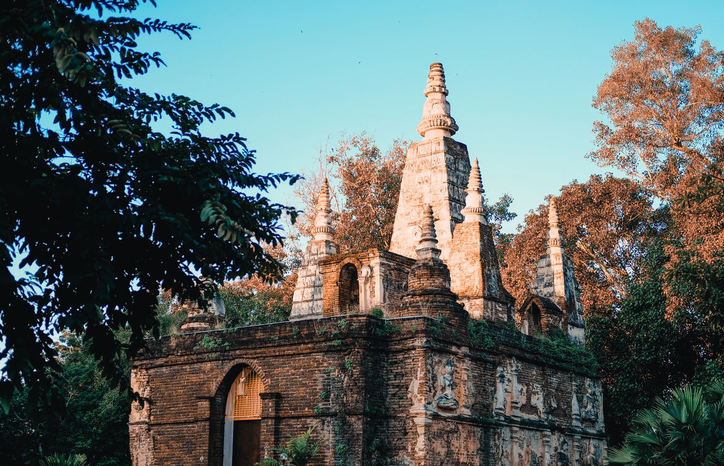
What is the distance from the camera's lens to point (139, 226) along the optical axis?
1030 cm

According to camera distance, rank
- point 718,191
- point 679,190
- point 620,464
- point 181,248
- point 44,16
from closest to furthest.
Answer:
point 44,16
point 181,248
point 620,464
point 718,191
point 679,190

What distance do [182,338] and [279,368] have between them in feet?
9.92

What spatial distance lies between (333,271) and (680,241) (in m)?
12.0

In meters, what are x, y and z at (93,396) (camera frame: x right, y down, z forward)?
(-8.62, 5.24, 27.95)

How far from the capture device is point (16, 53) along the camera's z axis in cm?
959

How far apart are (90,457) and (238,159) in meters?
17.4

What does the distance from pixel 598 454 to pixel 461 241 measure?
7.16 m

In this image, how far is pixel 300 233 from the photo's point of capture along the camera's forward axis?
3584cm

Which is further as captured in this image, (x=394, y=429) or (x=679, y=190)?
(x=679, y=190)

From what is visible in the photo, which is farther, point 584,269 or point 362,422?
point 584,269

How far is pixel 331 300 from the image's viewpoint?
2135cm

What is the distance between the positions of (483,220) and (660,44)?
14683 millimetres

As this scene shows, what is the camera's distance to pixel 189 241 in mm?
10535

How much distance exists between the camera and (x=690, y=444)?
13.0 metres

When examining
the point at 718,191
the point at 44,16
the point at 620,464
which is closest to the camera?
the point at 44,16

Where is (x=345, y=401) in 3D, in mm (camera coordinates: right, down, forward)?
(-345, 3439, 17701)

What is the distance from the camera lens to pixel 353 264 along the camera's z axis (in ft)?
70.1

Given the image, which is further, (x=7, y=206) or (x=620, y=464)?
(x=620, y=464)

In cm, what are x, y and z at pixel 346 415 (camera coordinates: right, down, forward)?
(-31, 370, 1764)

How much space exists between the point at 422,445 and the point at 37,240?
30.9ft

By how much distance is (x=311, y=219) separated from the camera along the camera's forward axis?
35.3 metres

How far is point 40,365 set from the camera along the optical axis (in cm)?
973
